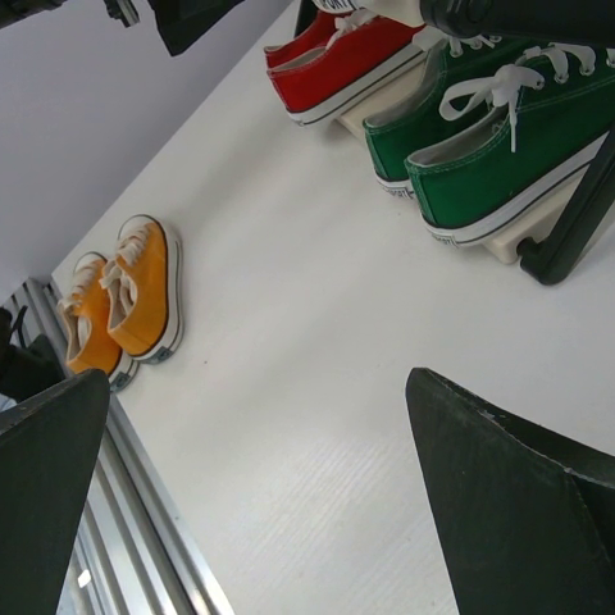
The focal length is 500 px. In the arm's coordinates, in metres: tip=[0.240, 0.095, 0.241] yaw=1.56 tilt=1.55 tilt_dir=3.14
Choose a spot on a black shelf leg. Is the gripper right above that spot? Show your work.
Black shelf leg: pixel (549, 262)
Spot straight below the gripper: (460, 547)
Gap right in the image ≈ 0.106 m
Gap up in the image ≈ 0.159 m
Image right, in the arm's axes = (cos(yaw), sin(yaw)) = (cos(1.56), sin(1.56)) = (0.011, 1.000)
Image up, in the arm's axes = (-sin(yaw), cos(yaw)) = (-1.000, 0.011)
Move = gap right × image right + gap up × image up = 0.106 × (0.011, 1.000) + 0.159 × (-1.000, 0.011) = (-0.158, 0.108) m
Target = tip + move = (0.240, 0.095) + (-0.158, 0.108) = (0.082, 0.203) m
Distance to move = √((-0.158)² + 0.108²) = 0.191 m
Lined up (within 0.02 m)? 0.191 ≥ 0.02, so no
